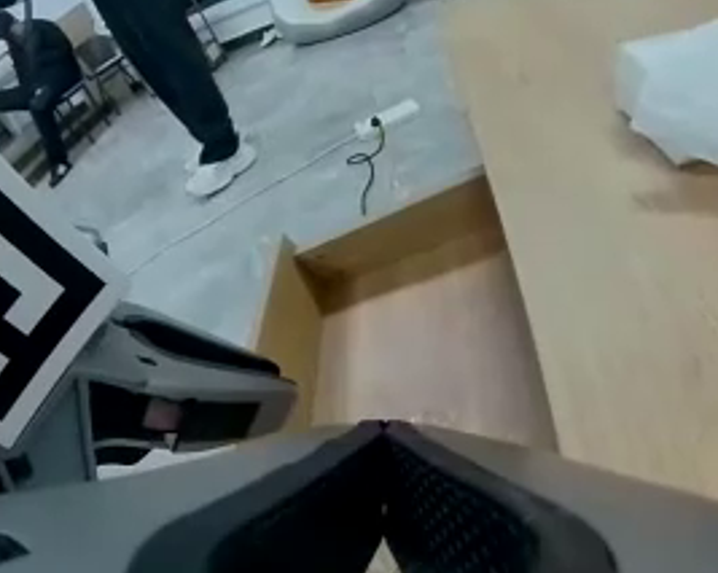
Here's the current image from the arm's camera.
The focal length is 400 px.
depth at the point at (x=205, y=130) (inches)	54.5
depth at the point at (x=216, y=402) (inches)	6.8
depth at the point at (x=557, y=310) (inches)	7.3
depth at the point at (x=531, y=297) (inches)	7.7
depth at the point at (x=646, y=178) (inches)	8.3
